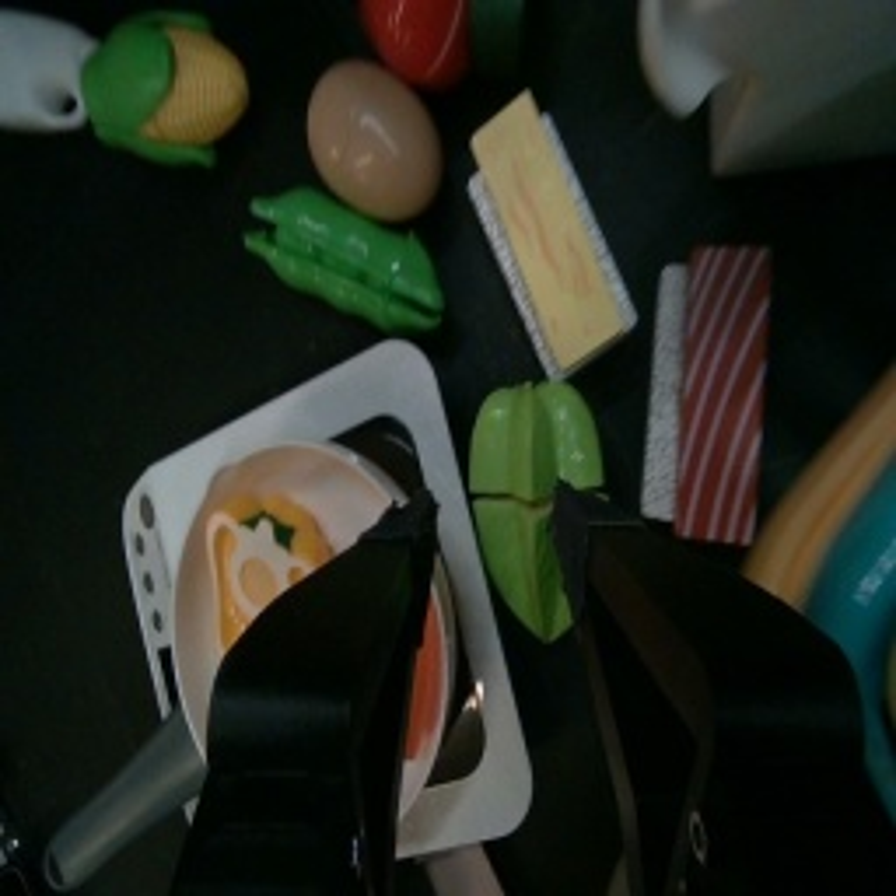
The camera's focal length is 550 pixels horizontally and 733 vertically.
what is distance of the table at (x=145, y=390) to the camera 28.5 centimeters
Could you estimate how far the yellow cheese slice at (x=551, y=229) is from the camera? 20.5 centimeters
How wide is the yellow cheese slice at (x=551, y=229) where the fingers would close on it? 3.7 centimeters
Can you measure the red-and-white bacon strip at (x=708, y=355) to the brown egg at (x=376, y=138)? 14.0 centimeters
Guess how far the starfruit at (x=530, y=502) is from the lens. 20.1 centimeters
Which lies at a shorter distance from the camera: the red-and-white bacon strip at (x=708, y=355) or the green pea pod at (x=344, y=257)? The red-and-white bacon strip
